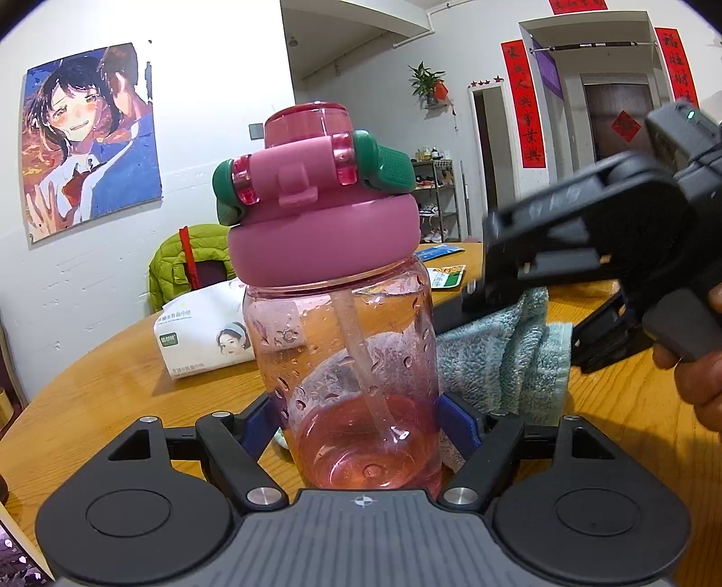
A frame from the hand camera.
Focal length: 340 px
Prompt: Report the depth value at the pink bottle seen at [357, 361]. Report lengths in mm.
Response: 108mm

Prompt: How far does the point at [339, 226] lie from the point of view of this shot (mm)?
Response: 94mm

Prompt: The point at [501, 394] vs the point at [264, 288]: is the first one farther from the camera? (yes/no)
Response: yes

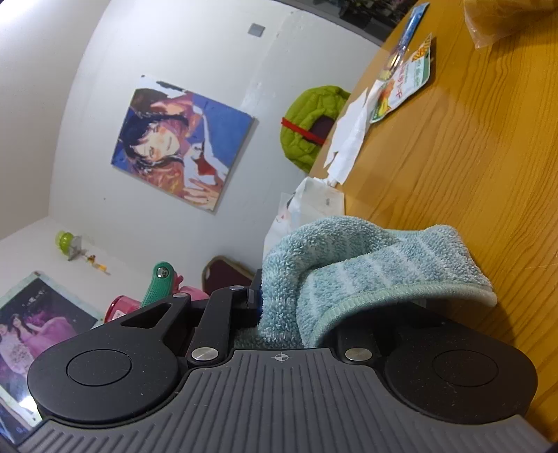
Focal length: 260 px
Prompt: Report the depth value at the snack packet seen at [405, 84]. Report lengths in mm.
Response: 329mm

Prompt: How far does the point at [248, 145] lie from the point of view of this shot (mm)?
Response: 1767mm

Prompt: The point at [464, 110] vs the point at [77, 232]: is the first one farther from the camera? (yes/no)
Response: no

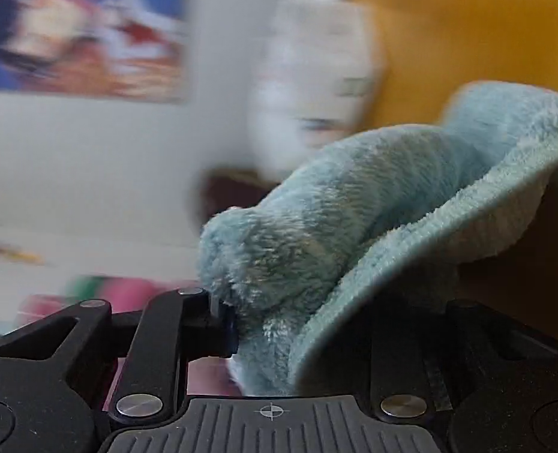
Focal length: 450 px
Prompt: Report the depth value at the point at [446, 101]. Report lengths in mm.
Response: 219mm

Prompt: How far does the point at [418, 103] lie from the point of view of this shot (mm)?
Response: 258mm

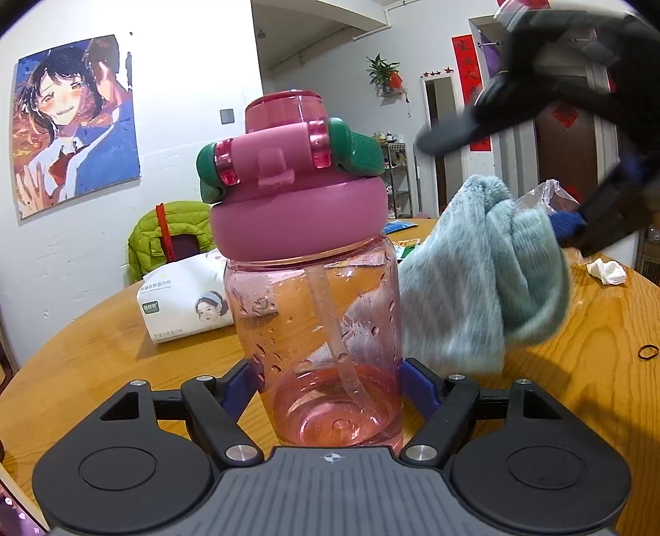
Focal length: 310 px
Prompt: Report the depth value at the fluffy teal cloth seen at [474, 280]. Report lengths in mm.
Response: 144mm

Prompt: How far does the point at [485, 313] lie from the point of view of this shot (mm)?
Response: 141mm

